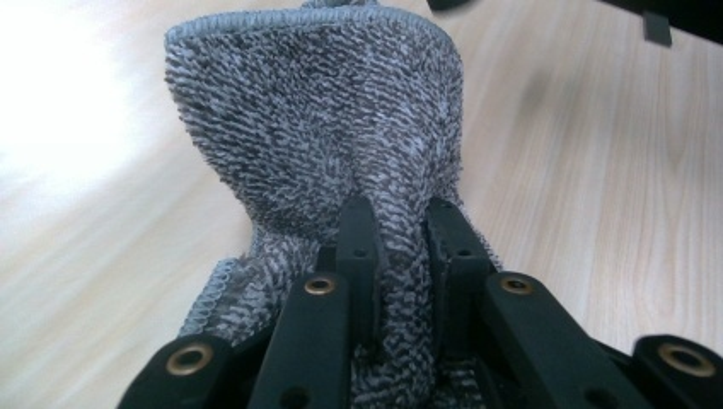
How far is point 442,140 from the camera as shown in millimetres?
93

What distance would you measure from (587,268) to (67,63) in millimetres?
294

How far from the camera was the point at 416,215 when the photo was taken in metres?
0.081

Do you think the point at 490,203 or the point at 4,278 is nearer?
the point at 4,278

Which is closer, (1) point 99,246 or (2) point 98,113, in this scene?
(1) point 99,246

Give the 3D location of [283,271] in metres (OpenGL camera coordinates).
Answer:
(-0.018, -0.016, -0.087)

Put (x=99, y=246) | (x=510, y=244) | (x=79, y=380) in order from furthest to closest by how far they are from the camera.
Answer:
(x=510, y=244) → (x=99, y=246) → (x=79, y=380)

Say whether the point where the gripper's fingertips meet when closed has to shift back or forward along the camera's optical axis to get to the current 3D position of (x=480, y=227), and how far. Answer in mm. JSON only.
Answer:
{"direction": "forward", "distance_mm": 70}

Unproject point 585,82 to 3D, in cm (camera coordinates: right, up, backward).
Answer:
(16.2, 8.8, -26.5)

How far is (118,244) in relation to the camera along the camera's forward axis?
0.500 feet

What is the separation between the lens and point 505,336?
0.056 m

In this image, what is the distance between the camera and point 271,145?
0.298 ft

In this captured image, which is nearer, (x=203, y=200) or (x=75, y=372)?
(x=75, y=372)

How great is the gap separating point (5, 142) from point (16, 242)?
0.186 ft

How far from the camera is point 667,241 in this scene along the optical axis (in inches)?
7.73

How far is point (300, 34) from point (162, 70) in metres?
0.162

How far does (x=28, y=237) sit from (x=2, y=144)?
56 millimetres

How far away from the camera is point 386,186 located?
8.3 cm

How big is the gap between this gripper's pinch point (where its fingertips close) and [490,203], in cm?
9.7

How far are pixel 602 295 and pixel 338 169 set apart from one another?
15.3 centimetres

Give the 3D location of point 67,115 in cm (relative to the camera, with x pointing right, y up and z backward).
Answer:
(-14.7, 4.5, -18.3)

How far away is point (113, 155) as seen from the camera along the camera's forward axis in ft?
0.574

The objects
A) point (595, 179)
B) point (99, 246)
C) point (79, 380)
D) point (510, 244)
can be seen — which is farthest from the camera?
point (595, 179)

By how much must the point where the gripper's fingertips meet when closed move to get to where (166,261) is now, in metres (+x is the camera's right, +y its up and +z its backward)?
(-0.090, -0.016, -0.038)

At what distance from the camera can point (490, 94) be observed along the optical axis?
0.241m

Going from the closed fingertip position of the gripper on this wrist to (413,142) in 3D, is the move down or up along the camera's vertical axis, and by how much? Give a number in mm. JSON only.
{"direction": "up", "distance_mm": 22}
